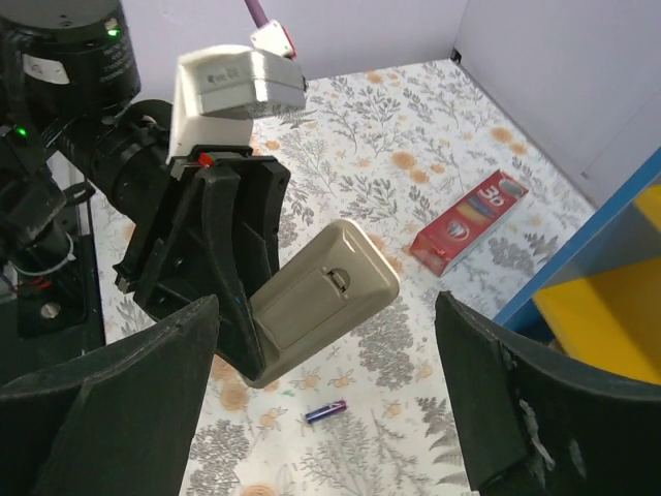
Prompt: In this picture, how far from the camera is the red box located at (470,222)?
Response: 536 mm

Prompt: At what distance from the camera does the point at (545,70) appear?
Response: 680 mm

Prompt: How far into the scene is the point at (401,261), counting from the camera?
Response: 538 mm

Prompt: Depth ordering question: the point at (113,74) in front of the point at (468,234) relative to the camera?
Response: yes

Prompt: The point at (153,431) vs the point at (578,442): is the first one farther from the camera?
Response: yes

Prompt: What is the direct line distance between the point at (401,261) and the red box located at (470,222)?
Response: 105 mm

